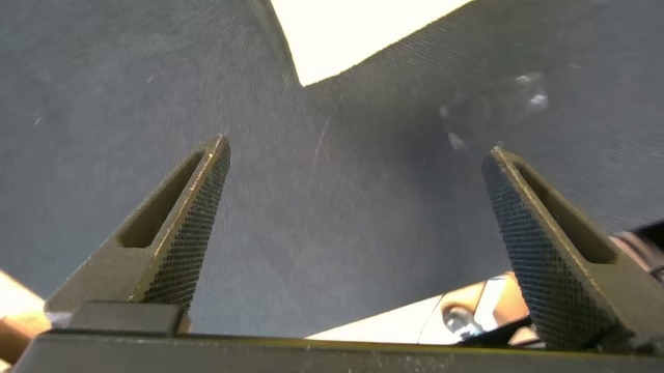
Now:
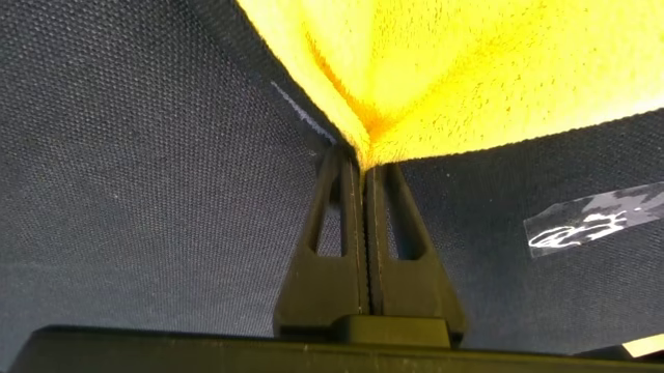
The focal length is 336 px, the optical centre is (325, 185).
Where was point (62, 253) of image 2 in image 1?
[101, 137]
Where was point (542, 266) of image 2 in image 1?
[460, 163]
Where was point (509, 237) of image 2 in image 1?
[430, 131]
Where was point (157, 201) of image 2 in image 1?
[178, 87]
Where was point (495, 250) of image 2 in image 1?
[421, 144]
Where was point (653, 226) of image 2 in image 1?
[531, 124]
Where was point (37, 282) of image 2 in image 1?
[76, 168]
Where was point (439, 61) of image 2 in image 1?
out of view
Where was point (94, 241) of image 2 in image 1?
[127, 126]
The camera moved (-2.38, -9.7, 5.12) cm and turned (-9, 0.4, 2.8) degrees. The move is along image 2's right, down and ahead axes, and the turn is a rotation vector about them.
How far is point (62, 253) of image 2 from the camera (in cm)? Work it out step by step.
In image 1: (101, 137)
Lens distortion: small
With the camera's turn undone = (101, 137) rotated by (9, -0.4, -2.8) degrees = (87, 93)
Disparity in y = 93 - 253 = -160 px
Pixels from centre = 93 - 185 = -92 px
Depth = (focal length * move down - pixels from centre * move ahead) / disparity = (336 * (-9.7) - (-92) * 5.12) / (-160) = (-3259.2 - (-471.04)) / (-160) = -2788.16 / (-160) = 17.4 cm
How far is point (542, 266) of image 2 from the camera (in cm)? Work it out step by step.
In image 1: (460, 163)
Lens distortion: small
With the camera's turn undone = (460, 163) rotated by (9, -0.4, -2.8) degrees = (458, 102)
Disparity in y = 102 - 266 = -164 px
Pixels from centre = 102 - 185 = -83 px
Depth = (focal length * move down - pixels from centre * move ahead) / disparity = (336 * (-9.7) - (-83) * 5.12) / (-164) = (-3259.2 - (-424.96)) / (-164) = -2834.24 / (-164) = 17.3 cm
